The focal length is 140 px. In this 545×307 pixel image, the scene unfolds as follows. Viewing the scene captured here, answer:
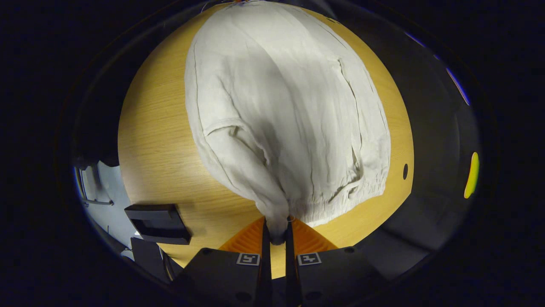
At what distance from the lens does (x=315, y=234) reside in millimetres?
89

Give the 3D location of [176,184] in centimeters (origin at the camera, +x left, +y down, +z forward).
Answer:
(10.3, 3.4, 11.5)

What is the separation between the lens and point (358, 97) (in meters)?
0.183

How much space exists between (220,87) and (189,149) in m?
0.077

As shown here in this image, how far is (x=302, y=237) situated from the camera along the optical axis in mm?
86

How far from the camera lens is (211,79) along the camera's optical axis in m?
0.107

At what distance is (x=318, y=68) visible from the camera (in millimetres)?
151

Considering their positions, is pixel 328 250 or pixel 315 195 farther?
pixel 315 195

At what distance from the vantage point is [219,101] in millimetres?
112

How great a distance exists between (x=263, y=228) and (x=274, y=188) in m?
0.044

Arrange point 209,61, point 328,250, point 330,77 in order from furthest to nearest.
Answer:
1. point 330,77
2. point 209,61
3. point 328,250

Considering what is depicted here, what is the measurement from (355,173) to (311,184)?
0.082 m

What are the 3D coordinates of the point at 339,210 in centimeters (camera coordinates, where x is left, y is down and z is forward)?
(-9.9, 9.1, 17.2)

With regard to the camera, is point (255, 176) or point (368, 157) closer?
point (255, 176)

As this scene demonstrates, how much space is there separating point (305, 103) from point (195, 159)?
14.1 cm

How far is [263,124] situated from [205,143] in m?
0.060

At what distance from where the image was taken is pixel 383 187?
0.216m

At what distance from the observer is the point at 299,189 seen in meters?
0.147

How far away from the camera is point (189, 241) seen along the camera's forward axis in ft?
0.351

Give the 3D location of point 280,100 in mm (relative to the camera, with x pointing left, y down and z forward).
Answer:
(-8, -68, 135)

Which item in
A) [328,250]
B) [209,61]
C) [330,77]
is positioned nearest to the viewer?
[328,250]

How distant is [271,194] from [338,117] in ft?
0.453

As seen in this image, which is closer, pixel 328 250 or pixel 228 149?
pixel 328 250
